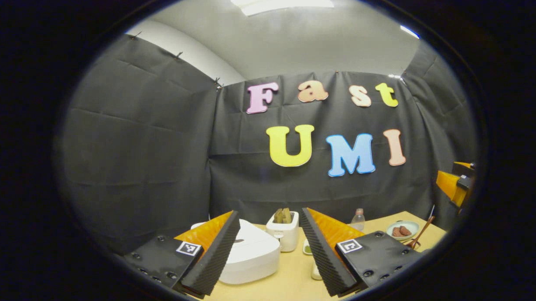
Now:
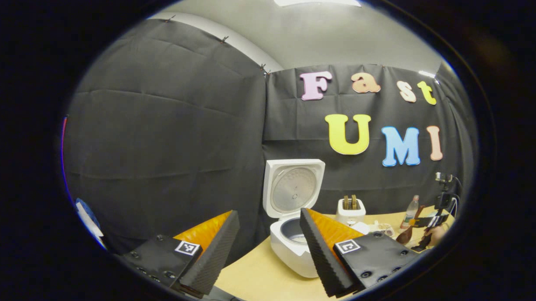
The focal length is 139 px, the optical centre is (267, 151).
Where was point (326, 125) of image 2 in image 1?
[268, 137]
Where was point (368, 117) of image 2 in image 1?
[311, 127]
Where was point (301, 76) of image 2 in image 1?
[249, 88]
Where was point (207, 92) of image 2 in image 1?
[155, 110]
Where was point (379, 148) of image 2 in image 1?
[324, 158]
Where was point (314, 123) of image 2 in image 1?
[256, 137]
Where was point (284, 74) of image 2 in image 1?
[234, 88]
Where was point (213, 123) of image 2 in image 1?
[159, 139]
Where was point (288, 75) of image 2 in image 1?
[237, 88]
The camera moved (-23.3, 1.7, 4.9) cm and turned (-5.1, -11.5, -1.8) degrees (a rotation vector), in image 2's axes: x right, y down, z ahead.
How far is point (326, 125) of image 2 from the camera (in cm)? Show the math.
Same point in image 1: (268, 137)
Lens distortion: too large to triangulate
Estimated depth ~ 96.6 cm
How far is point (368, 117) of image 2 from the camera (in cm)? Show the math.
Same point in image 1: (311, 127)
Lens distortion: too large to triangulate
Estimated depth ~ 81.3 cm
